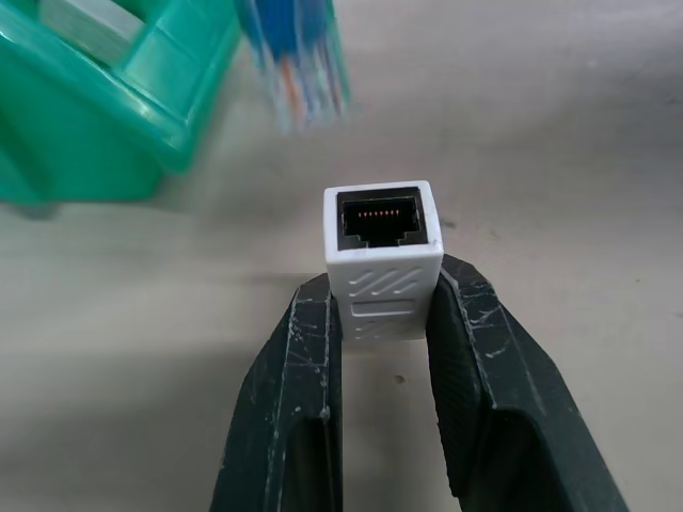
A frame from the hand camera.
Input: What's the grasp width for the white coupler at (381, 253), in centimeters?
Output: 2.1 cm.
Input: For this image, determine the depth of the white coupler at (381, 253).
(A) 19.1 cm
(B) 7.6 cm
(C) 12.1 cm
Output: B
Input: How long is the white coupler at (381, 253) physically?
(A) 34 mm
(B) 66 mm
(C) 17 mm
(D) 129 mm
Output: A
